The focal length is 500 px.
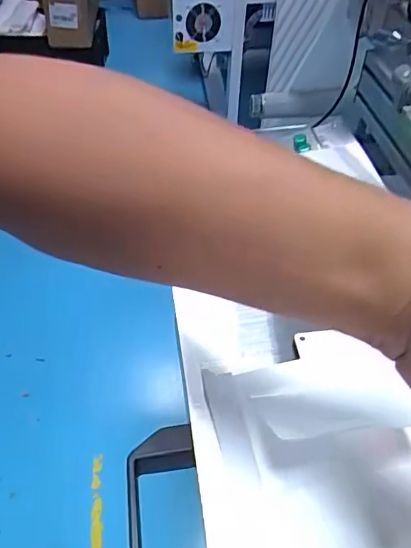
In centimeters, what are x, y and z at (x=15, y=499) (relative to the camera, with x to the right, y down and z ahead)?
(-54.6, 64.8, 132.6)

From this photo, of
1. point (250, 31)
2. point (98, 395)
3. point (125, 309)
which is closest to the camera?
point (98, 395)

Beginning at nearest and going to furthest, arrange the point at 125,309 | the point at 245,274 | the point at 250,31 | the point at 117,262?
the point at 245,274
the point at 117,262
the point at 125,309
the point at 250,31

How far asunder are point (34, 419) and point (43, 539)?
37.8 centimetres

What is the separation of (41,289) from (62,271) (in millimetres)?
104

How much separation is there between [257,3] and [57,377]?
4.865 feet

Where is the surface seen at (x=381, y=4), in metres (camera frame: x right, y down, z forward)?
(0.237, -0.358, 0.746)

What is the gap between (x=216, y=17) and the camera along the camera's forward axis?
1.930 m

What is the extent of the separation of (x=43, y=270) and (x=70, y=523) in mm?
931

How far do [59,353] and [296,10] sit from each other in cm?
144.1

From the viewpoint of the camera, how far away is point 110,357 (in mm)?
1694

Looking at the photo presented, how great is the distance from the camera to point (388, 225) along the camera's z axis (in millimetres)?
168

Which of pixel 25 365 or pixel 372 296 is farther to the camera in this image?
pixel 25 365

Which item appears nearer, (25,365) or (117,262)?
(117,262)

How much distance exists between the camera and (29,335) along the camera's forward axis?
1.728 meters

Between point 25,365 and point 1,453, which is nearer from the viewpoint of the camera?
point 1,453

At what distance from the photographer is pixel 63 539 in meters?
1.252

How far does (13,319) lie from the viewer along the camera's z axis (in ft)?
5.925

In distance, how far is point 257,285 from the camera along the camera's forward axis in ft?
0.636

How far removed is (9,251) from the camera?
2033mm

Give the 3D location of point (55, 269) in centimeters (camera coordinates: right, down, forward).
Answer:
(-56.4, -0.5, 184.8)

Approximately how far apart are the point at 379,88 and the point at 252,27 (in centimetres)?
135.7

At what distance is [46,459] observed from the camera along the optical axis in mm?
1433
